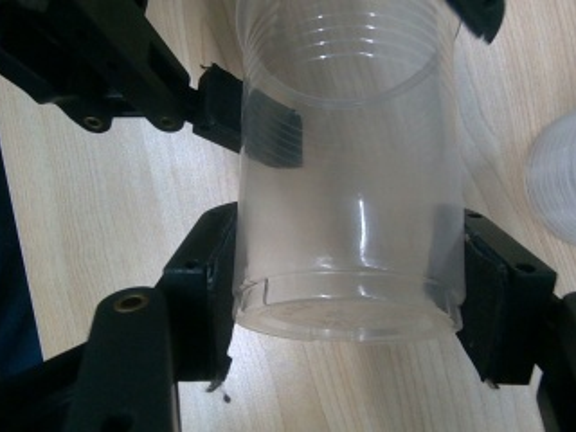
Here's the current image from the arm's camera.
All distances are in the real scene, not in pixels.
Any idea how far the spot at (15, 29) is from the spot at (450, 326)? About 12.0 cm.
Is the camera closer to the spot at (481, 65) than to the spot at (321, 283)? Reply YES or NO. NO
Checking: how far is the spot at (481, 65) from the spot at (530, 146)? approx 4.8 cm
